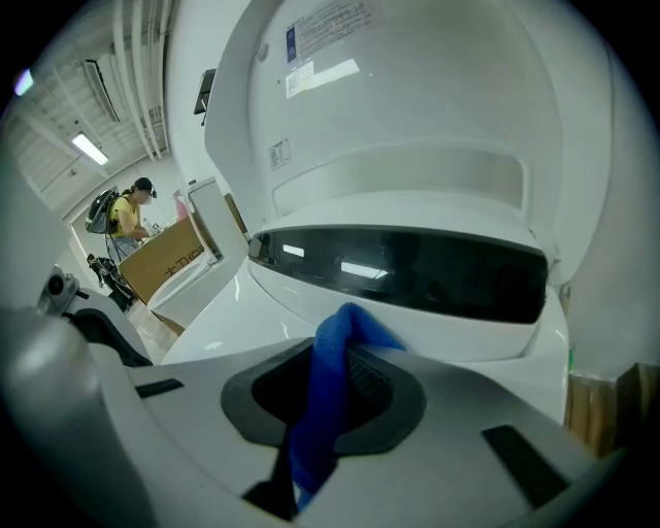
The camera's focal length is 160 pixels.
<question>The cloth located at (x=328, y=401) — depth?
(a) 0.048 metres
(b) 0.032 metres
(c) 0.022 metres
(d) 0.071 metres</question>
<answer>(d)</answer>
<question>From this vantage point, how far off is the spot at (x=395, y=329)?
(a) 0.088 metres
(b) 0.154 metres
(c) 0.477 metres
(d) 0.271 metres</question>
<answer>(a)</answer>
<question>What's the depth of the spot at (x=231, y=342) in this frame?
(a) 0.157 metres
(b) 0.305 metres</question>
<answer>(a)</answer>
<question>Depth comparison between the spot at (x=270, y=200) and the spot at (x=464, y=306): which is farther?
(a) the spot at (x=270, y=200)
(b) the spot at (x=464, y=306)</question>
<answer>(a)</answer>
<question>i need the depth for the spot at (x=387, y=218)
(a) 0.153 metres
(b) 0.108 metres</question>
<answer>(b)</answer>
